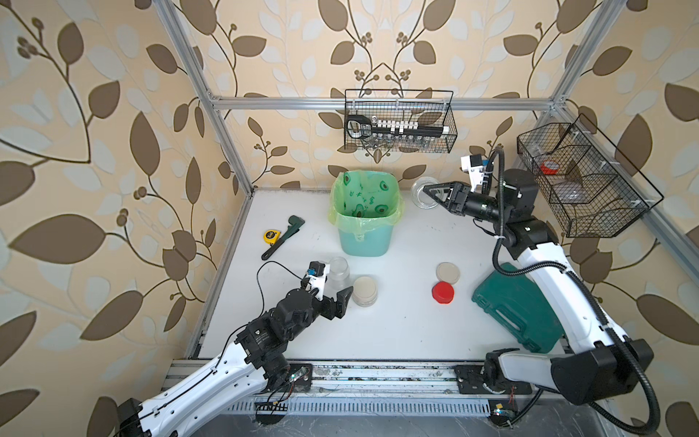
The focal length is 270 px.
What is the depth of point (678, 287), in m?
0.581
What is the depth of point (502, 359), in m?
0.638
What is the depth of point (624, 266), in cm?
69.8
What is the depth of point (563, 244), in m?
0.914
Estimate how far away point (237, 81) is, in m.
0.898
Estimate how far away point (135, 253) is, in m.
0.655
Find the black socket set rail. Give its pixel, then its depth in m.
(358, 126), 0.854 m
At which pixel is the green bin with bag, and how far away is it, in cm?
(366, 205), 104.3 cm
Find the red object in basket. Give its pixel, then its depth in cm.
(550, 167), 81.7 cm
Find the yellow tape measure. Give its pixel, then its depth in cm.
(271, 236), 103.5 cm
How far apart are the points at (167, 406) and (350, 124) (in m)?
0.784
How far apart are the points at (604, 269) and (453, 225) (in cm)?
47.4
